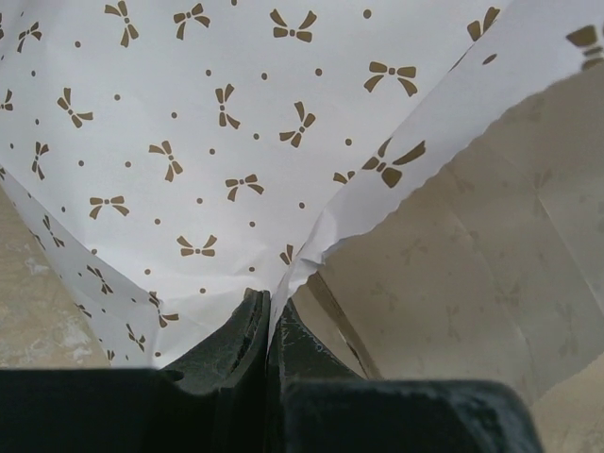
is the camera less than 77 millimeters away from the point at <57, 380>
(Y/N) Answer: Y.
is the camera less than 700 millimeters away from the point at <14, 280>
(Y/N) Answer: Y.
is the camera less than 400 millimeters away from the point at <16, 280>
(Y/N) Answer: Y.
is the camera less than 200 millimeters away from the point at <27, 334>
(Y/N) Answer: N.
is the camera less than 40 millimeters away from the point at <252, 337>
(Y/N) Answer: N.
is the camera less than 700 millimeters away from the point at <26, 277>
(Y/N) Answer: Y.
